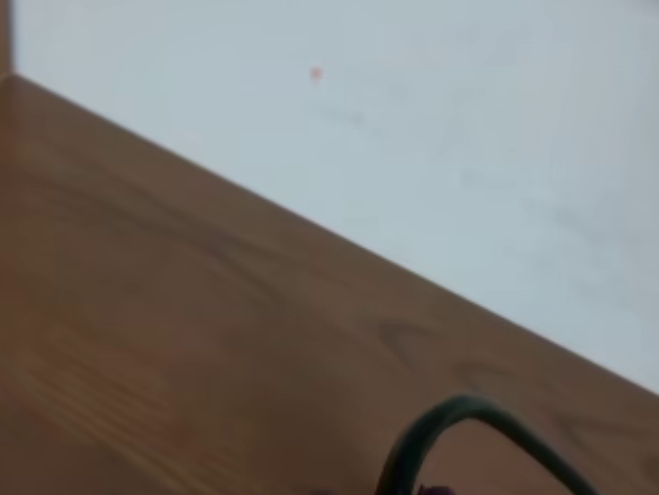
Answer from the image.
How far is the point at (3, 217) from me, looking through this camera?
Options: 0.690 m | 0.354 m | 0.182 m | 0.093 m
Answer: 0.690 m
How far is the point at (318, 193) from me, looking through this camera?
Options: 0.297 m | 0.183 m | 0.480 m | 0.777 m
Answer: 0.777 m
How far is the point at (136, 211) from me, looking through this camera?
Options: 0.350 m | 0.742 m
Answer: 0.742 m
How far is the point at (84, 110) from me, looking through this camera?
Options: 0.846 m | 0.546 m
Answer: 0.846 m
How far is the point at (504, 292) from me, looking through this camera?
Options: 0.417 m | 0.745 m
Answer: 0.745 m
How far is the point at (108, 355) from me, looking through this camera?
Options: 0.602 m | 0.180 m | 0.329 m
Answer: 0.602 m
